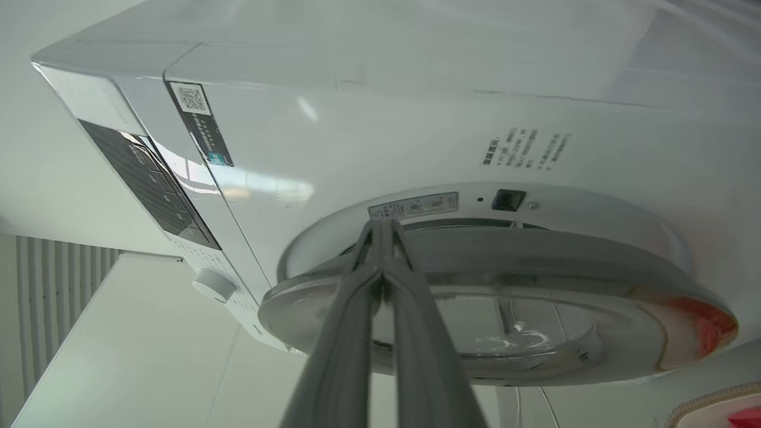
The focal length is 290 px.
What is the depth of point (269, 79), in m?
0.18
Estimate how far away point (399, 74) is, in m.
0.18
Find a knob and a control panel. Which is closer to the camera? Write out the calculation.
Knob: pixel (214, 286), depth ~ 39.1 cm
Control panel: pixel (148, 178), depth ~ 25.7 cm
Compare the depths: 25.7 < 39.1
Answer: control panel
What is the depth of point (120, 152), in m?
0.24
